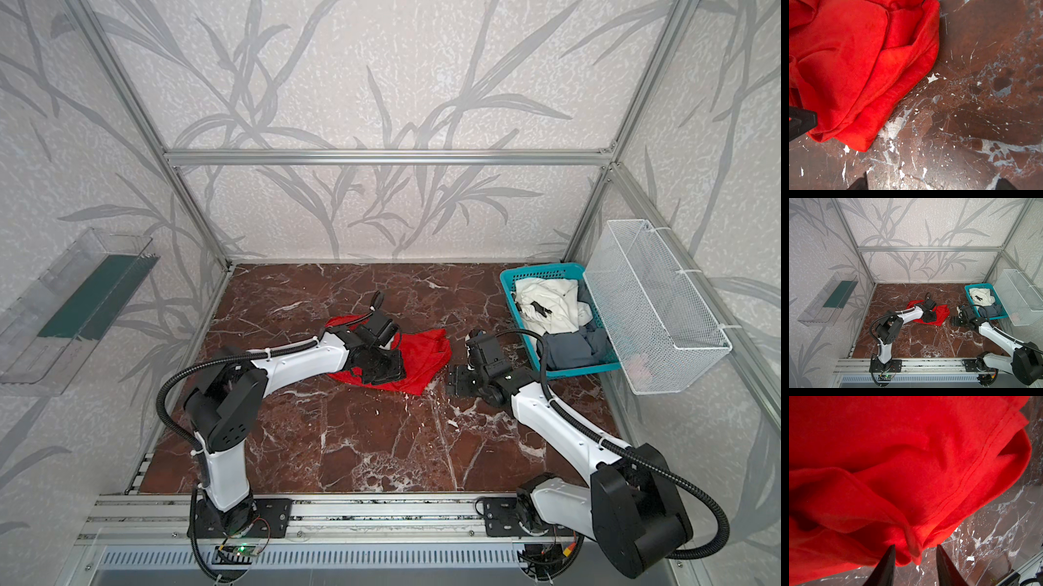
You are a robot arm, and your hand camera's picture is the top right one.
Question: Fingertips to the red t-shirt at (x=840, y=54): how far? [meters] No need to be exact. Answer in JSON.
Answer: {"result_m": 0.16}

